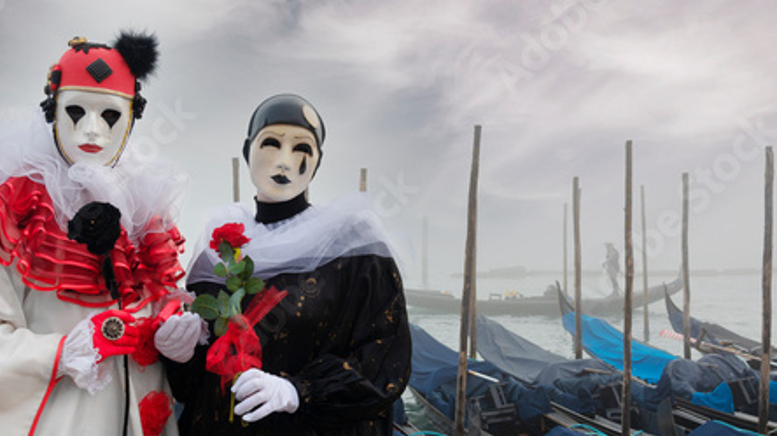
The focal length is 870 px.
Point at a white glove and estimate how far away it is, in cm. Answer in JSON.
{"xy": [263, 394], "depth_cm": 216.2}
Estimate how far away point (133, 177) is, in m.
2.381
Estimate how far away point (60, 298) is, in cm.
223.9
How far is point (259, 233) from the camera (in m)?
2.491
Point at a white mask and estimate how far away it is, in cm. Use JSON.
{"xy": [282, 161], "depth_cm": 246.2}
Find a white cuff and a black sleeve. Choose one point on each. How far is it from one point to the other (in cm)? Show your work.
White cuff: at (83, 359), depth: about 212.0 cm
Black sleeve: at (361, 351), depth: about 238.3 cm
Offset across the image: about 68.2 cm
Depth offset = 238.3 - 212.0 = 26.3 cm
Straight-line distance = sqrt(offset across the image^2 + depth offset^2) = sqrt(68.2^2 + 26.3^2) = 73.1 cm
